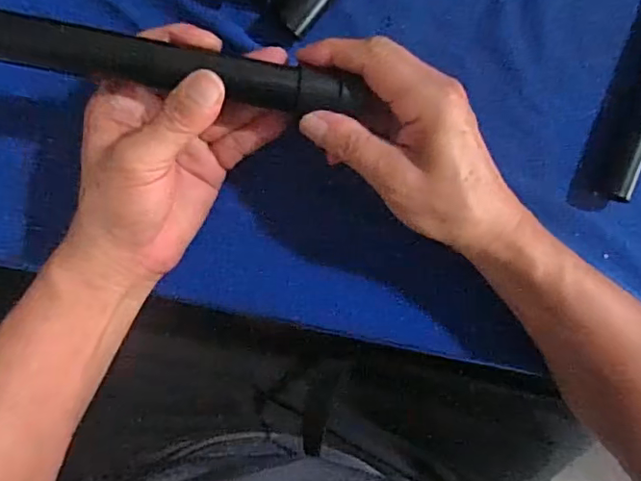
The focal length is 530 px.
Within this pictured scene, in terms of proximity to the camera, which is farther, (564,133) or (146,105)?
(564,133)

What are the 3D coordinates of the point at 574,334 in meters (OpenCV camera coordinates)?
(0.151, 0.056, 0.309)

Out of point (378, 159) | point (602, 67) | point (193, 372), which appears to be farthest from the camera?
point (193, 372)

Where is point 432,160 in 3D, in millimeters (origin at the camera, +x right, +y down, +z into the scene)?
(58, -41, 271)

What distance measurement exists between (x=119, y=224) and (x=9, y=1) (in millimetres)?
195

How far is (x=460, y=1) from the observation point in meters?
0.35

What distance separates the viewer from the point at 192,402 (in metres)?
0.46

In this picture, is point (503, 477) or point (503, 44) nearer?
point (503, 44)

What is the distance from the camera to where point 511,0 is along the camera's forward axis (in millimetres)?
348

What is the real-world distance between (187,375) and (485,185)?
1.009 ft

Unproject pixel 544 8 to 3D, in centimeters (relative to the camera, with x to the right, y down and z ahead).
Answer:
(14.9, -15.5, 34.6)

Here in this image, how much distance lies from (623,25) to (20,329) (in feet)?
1.34

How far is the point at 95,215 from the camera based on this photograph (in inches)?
11.66

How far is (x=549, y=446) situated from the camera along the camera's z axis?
18.52 inches

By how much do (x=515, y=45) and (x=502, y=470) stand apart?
357 millimetres

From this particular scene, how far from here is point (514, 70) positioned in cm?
35.4

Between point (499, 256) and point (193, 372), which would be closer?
point (499, 256)

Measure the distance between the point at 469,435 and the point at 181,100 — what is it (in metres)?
0.37

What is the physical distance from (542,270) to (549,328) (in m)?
0.05

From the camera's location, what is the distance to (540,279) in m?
0.29

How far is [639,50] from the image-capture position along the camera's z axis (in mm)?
339

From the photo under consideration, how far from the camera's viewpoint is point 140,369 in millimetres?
460

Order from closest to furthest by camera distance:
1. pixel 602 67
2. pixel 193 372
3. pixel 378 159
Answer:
pixel 378 159, pixel 602 67, pixel 193 372
